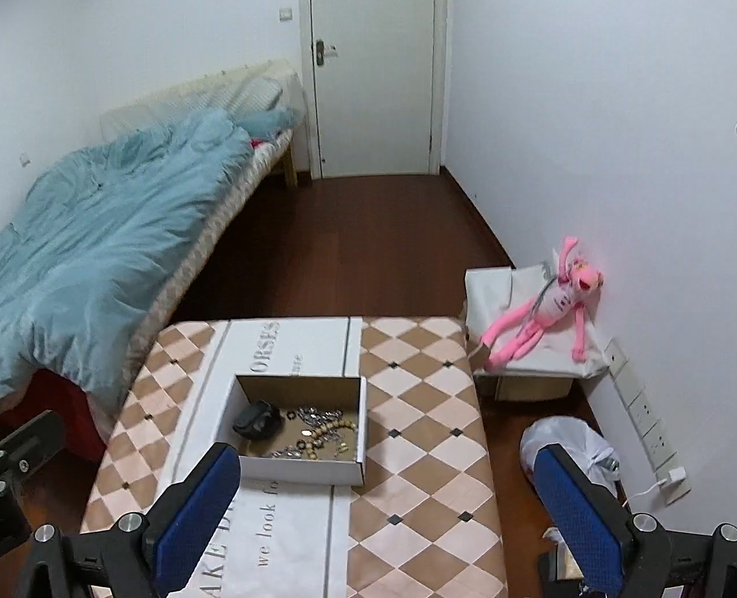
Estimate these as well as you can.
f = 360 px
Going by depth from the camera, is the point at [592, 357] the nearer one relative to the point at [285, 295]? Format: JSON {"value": true}
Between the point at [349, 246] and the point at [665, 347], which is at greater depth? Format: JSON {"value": "point at [349, 246]"}
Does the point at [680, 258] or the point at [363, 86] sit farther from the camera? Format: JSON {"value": "point at [363, 86]"}
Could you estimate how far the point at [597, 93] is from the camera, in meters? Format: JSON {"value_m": 0.683}
